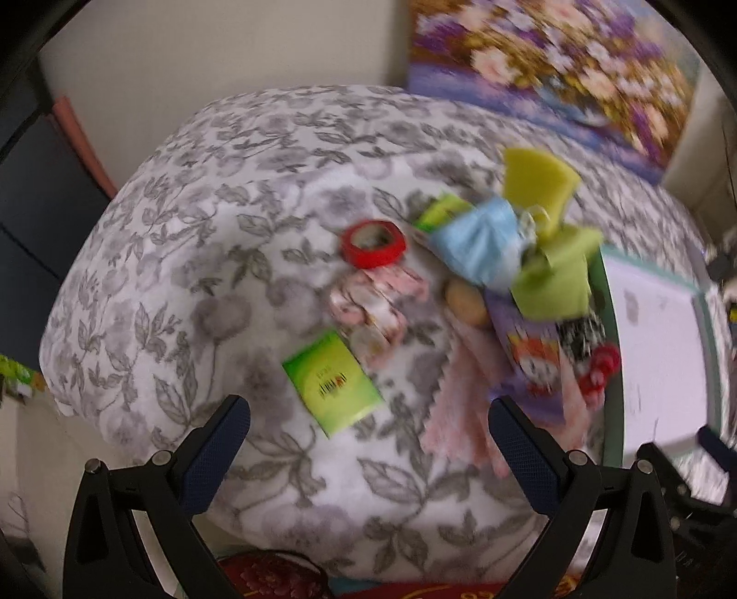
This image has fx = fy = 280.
Could you estimate how far the surface at 589,393 is from the camera? Use cm.

Somewhere near 16.7cm.

Could you estimate how far the surface at 562,181 is from the camera? Use cm.

Somewhere near 17.2cm.

Could you estimate how far the surface at 205,363 is from the camera? Use cm.

Somewhere near 21.8cm.

Could you estimate how far the surface at 168,178 is from the camera? Use cm.

Somewhere near 34.0cm.

Could you estimate how far the surface at 465,497 is from the camera? Use cm.

Somewhere near 16.9cm.

